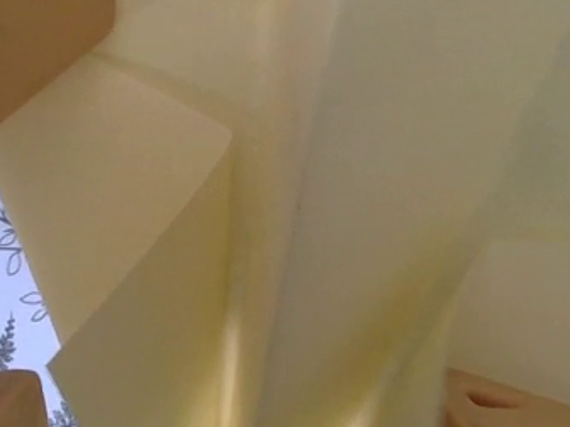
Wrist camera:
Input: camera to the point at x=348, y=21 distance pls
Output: The depth is 96 millimeters.
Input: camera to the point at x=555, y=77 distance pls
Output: The depth is 92 millimeters.
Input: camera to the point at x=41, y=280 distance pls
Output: The depth is 124 millimeters.
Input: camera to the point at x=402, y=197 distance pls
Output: The depth is 100 millimeters.
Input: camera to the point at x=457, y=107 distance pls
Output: The depth is 95 millimeters.
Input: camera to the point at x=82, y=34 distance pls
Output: The depth is 89 millimeters.
